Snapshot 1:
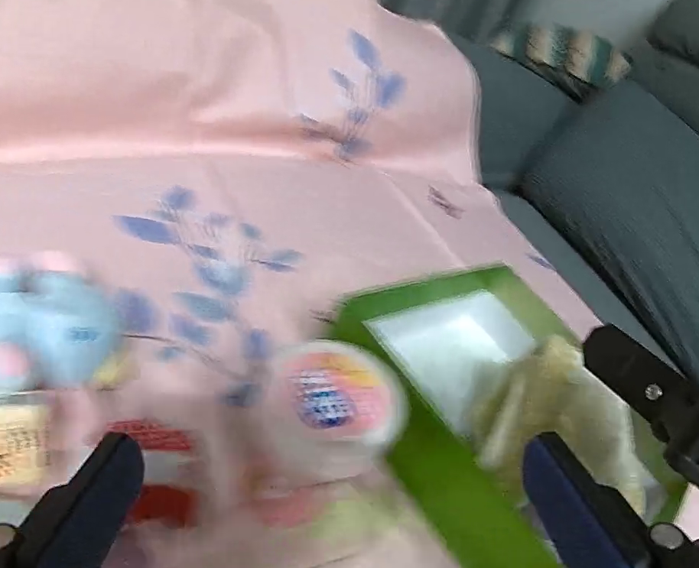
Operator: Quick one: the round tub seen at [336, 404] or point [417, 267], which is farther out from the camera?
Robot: point [417, 267]
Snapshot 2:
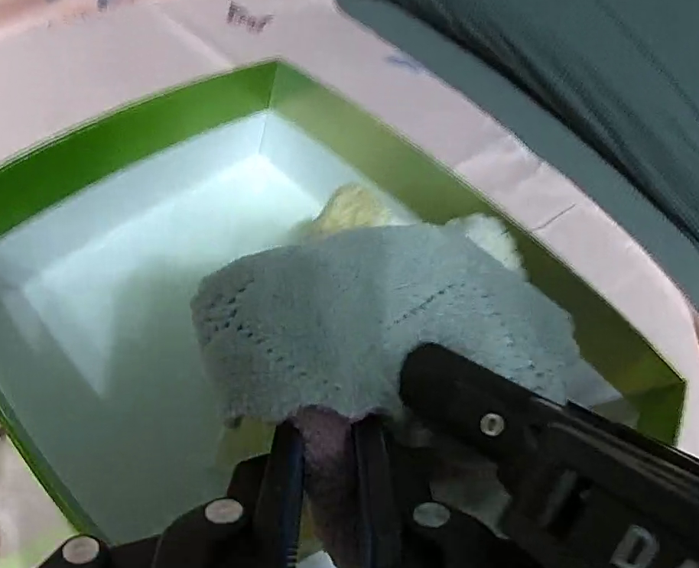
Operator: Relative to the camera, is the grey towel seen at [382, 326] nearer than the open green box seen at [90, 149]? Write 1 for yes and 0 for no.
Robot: 1
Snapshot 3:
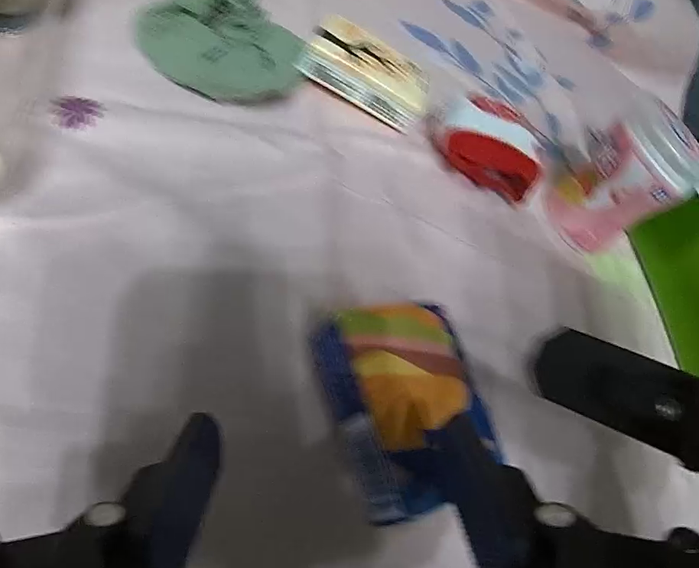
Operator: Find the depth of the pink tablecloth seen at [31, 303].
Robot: 0.141 metres
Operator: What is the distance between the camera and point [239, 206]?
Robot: 0.197 metres
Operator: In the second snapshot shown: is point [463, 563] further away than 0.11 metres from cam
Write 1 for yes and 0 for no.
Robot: 0
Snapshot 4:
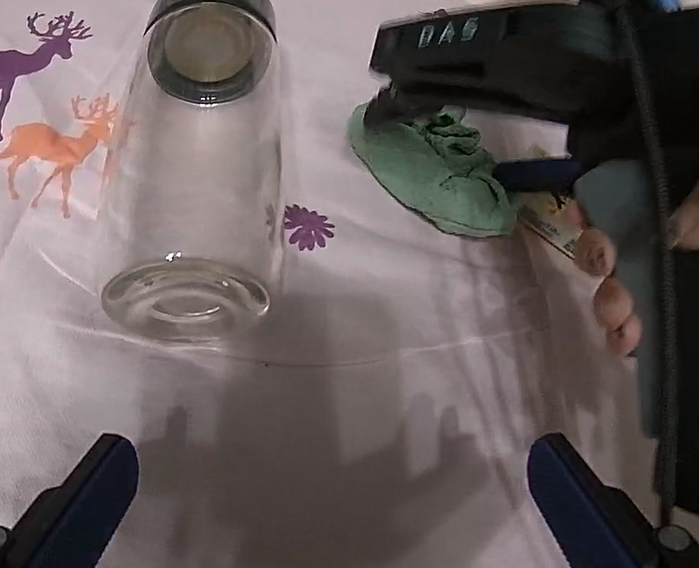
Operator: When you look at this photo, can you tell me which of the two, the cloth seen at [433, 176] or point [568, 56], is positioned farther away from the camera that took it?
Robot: the cloth seen at [433, 176]
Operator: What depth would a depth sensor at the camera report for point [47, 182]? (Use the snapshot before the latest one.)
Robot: 0.164 metres
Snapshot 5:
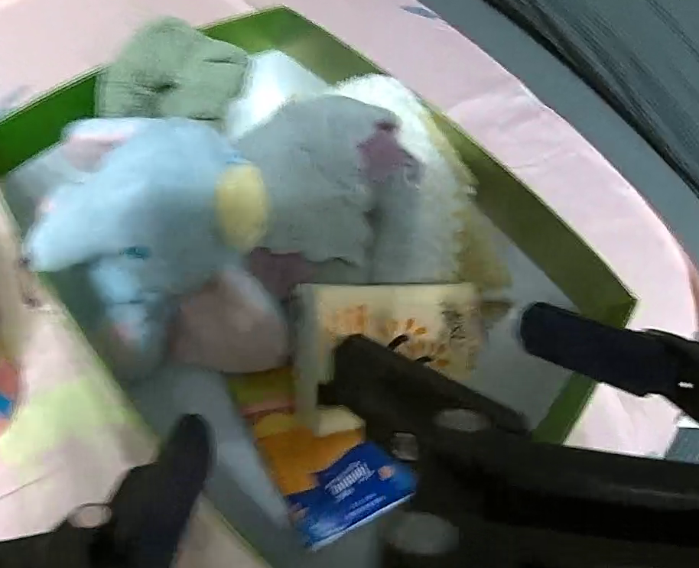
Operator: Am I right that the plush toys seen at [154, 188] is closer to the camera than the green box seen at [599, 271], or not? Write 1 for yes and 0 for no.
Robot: 1
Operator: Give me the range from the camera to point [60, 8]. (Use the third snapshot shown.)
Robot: 0.210 metres
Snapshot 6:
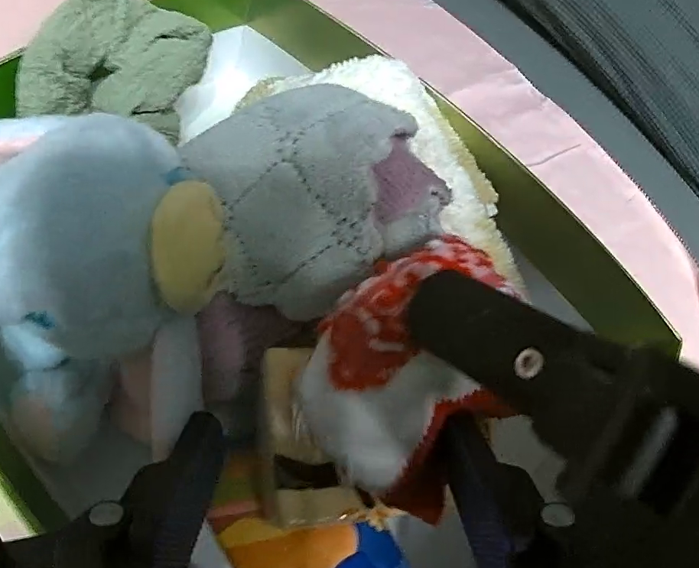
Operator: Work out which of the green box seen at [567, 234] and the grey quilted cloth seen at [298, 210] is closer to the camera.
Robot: the grey quilted cloth
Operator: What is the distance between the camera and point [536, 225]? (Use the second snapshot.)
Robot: 0.358 metres
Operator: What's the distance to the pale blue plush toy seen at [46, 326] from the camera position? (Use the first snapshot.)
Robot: 0.229 metres
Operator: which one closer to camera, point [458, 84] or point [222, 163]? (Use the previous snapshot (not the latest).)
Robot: point [222, 163]
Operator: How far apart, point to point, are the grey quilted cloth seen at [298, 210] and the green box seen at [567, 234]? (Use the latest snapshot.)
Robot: 0.117 metres
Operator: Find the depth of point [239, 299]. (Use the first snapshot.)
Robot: 0.373 metres
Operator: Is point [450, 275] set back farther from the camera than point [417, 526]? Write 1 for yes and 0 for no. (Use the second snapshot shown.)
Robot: 1
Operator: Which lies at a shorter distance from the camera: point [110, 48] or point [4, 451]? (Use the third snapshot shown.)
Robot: point [4, 451]
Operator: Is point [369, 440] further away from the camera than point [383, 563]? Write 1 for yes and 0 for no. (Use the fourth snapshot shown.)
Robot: 1
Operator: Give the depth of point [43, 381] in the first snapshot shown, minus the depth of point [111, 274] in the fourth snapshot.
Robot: 0.105 metres
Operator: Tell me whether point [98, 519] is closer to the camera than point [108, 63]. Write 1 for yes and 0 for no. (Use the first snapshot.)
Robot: 1
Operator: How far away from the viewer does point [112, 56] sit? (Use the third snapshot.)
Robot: 0.209 metres
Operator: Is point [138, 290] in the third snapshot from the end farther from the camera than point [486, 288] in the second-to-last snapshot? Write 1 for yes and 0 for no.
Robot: 0
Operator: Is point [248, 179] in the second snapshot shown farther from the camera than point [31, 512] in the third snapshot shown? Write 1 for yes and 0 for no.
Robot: 1
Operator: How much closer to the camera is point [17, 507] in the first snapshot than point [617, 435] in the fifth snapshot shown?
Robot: 0.081 metres
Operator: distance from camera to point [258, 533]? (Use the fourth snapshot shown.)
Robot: 0.137 metres
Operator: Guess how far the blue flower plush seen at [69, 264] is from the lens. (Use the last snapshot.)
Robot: 0.090 metres
